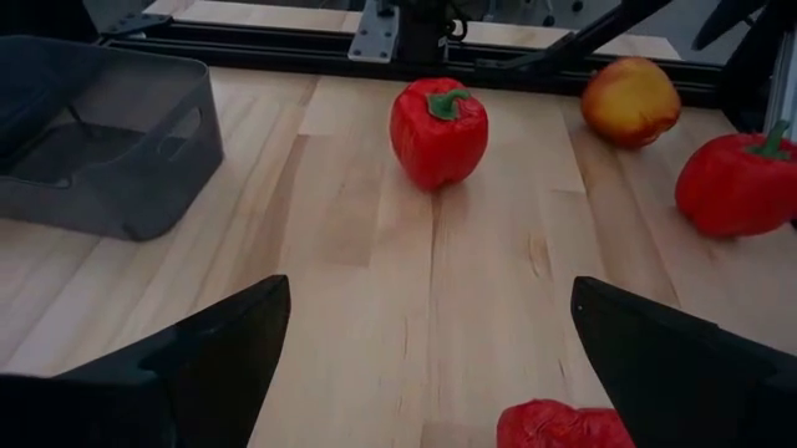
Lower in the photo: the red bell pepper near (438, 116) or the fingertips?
The fingertips.
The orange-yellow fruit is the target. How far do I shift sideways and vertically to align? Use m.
0.205 m to the right / 0.041 m up.
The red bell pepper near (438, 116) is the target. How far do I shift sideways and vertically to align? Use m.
0.018 m to the right / 0.030 m up.
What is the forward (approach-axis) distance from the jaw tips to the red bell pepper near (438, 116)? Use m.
Approx. 0.220 m.
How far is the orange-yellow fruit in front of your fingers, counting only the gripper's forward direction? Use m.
Approx. 0.303 m.
